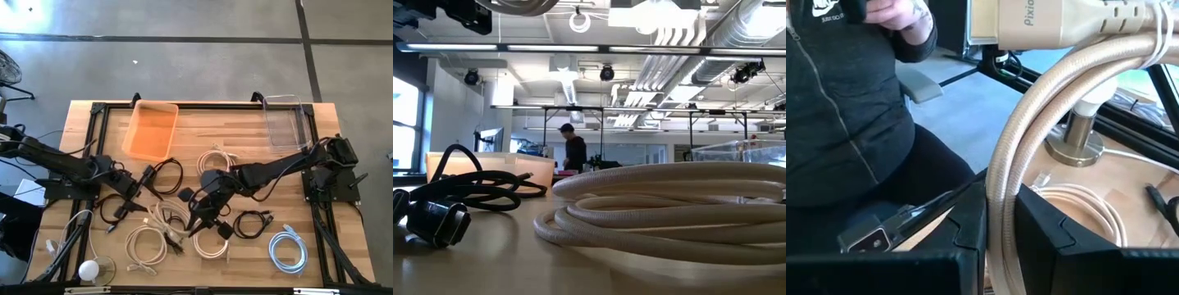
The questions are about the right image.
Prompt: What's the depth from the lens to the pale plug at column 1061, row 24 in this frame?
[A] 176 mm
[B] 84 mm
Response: [B] 84 mm

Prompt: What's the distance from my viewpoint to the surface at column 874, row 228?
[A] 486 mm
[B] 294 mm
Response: [B] 294 mm

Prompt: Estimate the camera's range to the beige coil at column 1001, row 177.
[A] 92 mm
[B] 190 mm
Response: [A] 92 mm

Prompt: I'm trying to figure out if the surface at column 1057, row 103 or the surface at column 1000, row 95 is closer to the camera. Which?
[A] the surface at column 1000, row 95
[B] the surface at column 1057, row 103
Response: [B] the surface at column 1057, row 103

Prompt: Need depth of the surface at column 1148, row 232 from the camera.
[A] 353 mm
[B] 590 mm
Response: [A] 353 mm

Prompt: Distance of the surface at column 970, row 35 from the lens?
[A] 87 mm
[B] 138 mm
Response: [A] 87 mm

